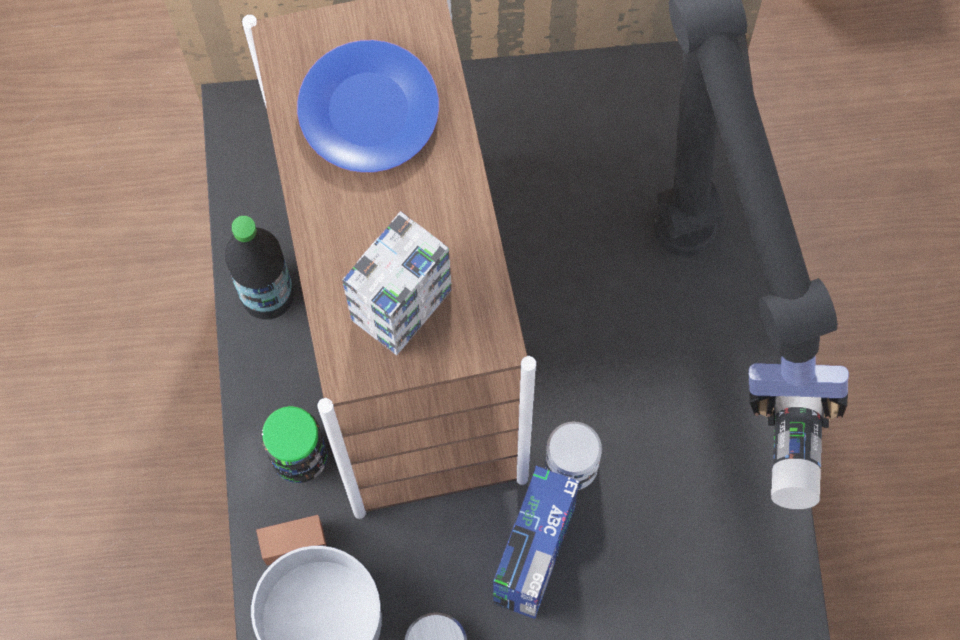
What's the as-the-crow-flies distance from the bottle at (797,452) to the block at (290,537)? 0.7 metres
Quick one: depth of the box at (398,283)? 2.3 metres
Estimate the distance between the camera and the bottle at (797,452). 2.7 metres
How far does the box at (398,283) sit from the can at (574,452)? 0.7 metres
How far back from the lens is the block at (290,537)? 2.9 metres
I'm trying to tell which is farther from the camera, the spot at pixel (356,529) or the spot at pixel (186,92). the spot at pixel (186,92)
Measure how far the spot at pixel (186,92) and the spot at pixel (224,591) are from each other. 0.9 metres
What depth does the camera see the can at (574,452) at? 2.9 metres
